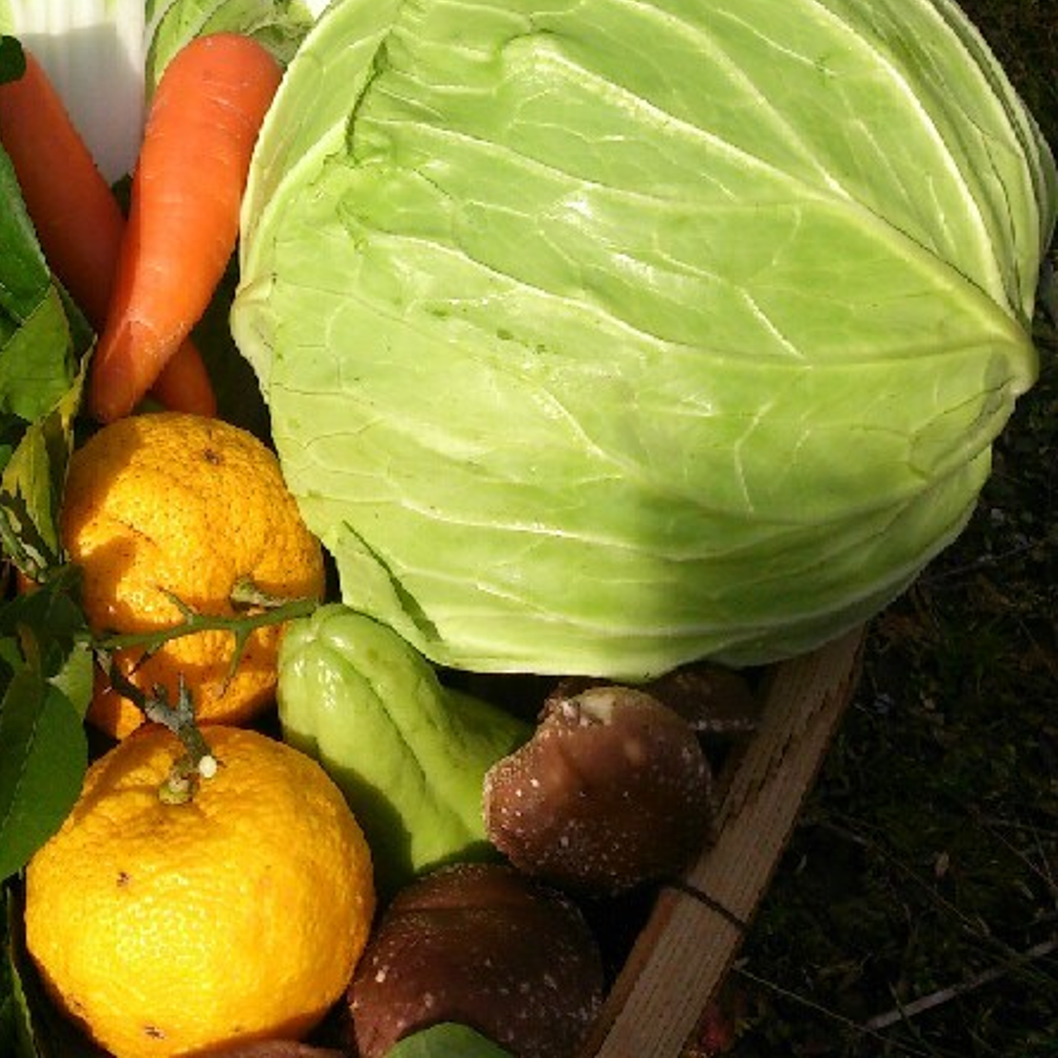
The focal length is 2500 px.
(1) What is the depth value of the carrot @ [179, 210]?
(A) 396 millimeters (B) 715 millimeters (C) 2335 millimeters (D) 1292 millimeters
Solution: (B) 715 millimeters
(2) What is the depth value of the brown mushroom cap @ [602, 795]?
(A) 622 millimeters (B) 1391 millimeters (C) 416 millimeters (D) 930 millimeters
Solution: (A) 622 millimeters
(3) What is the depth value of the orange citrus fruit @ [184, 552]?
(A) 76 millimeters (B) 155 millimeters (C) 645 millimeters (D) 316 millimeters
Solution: (C) 645 millimeters
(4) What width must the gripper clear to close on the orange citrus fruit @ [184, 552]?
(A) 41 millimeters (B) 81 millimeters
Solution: (B) 81 millimeters
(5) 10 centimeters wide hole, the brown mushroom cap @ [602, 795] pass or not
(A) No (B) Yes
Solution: (B) Yes
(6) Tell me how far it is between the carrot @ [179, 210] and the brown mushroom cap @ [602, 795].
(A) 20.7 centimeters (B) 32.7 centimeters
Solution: (A) 20.7 centimeters
